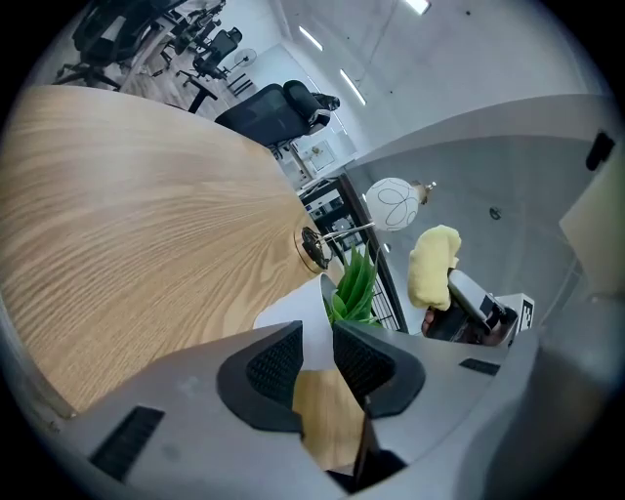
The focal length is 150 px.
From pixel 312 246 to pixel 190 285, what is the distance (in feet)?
0.947

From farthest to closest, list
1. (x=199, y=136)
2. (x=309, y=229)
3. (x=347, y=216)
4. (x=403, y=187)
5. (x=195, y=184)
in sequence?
(x=347, y=216) → (x=309, y=229) → (x=403, y=187) → (x=199, y=136) → (x=195, y=184)

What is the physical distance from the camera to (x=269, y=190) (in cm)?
39.6

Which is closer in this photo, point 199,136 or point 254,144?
point 199,136

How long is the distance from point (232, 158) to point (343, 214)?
60.5 centimetres

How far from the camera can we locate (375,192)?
308 millimetres

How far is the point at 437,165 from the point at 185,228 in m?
4.228

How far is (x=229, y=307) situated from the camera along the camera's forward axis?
0.141 meters

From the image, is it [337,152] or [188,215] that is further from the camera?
[337,152]

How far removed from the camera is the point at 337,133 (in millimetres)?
4087

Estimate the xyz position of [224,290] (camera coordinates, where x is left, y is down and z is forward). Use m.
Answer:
(0.100, 0.046, 0.144)

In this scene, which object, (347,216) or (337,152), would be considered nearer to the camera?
(347,216)

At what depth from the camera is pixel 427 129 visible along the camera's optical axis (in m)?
1.062

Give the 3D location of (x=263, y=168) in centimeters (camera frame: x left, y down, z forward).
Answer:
(17.1, -26.4, 43.4)

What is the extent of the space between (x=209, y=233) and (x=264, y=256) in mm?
100

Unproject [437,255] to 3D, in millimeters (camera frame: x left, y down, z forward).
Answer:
(-134, 7, 135)

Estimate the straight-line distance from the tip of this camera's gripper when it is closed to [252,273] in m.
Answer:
0.134

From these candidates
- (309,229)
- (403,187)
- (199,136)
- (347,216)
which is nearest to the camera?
(199,136)

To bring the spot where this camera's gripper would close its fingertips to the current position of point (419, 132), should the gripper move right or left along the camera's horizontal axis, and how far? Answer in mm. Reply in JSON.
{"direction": "right", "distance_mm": 1169}

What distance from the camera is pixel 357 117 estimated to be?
3.642 metres

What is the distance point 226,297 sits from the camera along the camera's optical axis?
0.468 ft

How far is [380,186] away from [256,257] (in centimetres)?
29.7

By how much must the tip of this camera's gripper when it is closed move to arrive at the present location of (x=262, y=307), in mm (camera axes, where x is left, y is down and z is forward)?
(80, 25, 75)

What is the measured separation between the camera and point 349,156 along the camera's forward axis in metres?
4.479

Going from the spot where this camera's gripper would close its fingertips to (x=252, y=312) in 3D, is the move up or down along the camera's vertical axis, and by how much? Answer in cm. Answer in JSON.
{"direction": "down", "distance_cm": 2.5}

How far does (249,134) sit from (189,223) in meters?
0.982

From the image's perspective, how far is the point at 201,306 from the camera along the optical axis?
113 millimetres
